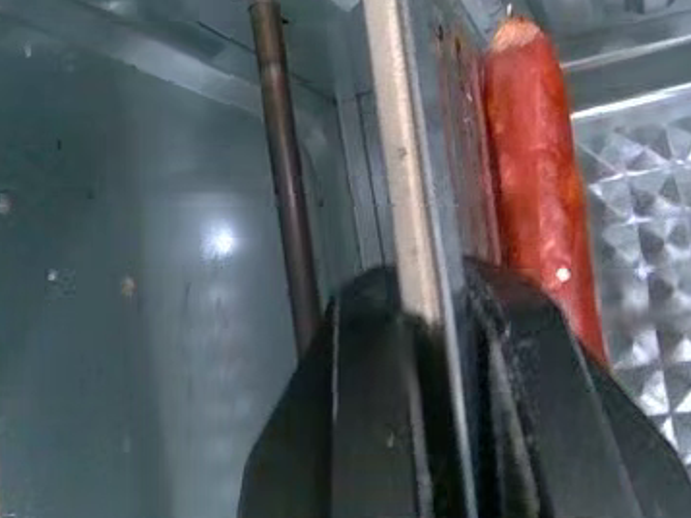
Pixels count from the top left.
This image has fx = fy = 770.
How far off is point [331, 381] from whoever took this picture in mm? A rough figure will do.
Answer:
71
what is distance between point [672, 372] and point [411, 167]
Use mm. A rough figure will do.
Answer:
221
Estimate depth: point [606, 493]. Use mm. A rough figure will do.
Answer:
61
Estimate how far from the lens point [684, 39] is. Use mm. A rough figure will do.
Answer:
277
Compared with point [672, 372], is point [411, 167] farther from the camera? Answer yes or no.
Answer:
no
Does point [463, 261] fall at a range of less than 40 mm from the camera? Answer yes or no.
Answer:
no
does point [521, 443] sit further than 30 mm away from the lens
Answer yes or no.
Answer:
yes
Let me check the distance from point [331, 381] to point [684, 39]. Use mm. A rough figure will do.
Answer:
258
